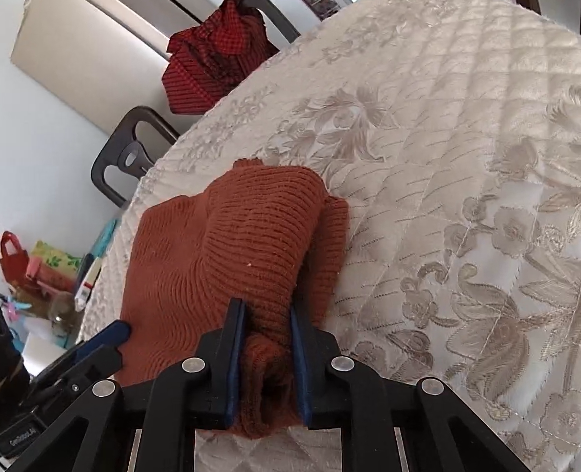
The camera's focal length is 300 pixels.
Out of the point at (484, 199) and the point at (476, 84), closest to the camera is the point at (484, 199).
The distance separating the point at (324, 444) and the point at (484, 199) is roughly 0.124 meters.
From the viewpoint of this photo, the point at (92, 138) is 1.094 meters away.
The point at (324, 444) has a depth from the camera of 0.098 meters.
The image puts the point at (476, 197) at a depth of 0.112 meters.
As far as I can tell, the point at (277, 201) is 0.141 meters from the camera.
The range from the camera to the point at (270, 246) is 0.129 meters.
